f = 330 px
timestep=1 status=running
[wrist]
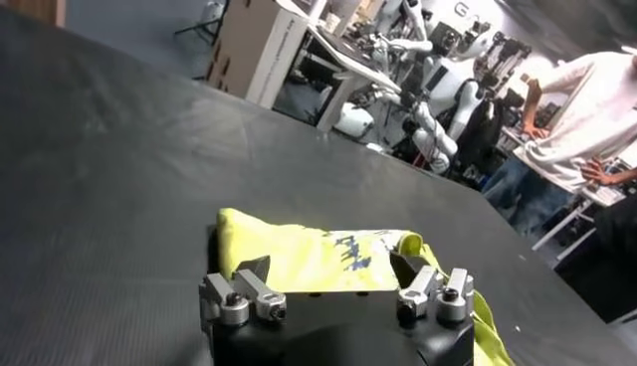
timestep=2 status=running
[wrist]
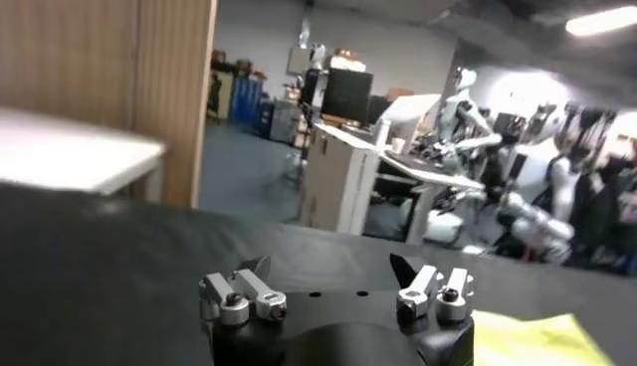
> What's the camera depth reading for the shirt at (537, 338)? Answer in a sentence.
The camera is separated from the shirt at (537, 338) by 37.8 cm.
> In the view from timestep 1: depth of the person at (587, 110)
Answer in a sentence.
The picture puts the person at (587, 110) at a depth of 155.7 cm.
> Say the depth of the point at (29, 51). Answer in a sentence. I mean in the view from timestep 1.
Looking through the camera, the point at (29, 51) is about 37.0 cm away.
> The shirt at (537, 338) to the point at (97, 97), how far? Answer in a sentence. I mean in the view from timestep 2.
The distance of the shirt at (537, 338) from the point at (97, 97) is about 148.9 cm.
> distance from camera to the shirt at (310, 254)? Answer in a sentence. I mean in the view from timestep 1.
The picture puts the shirt at (310, 254) at a depth of 30.1 cm.
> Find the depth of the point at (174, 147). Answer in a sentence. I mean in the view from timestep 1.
The camera is separated from the point at (174, 147) by 36.8 cm.
